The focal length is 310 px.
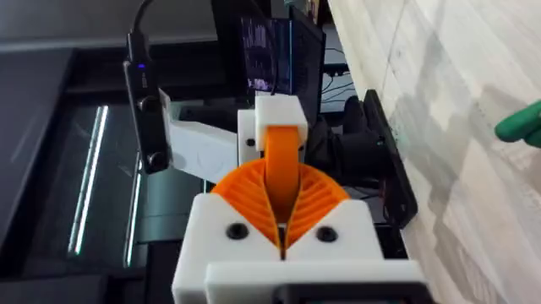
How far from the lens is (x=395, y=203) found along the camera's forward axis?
0.391m

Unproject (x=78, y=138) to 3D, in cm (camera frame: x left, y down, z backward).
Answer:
(189.7, -8.9, -298.4)

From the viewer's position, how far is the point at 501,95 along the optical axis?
0.717ft

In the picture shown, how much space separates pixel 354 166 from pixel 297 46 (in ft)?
2.532

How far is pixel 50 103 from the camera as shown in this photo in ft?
9.669

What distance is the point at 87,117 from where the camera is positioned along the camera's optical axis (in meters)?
3.125

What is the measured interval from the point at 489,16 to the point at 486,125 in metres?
0.080

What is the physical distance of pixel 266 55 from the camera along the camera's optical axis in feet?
3.810

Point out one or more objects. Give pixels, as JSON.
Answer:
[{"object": "orange wedge", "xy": [283, 160]}]

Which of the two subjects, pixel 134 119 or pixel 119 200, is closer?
pixel 134 119

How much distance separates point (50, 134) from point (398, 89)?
329.0 cm

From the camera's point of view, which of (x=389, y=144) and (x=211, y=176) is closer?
(x=211, y=176)

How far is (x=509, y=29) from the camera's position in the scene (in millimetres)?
208

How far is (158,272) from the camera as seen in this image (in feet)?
5.766

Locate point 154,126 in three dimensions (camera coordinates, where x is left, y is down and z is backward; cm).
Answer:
(12.6, -2.2, -32.3)

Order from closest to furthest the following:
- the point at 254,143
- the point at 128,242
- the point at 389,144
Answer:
1. the point at 254,143
2. the point at 389,144
3. the point at 128,242

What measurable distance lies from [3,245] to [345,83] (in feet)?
9.665

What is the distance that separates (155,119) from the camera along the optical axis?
1.051ft
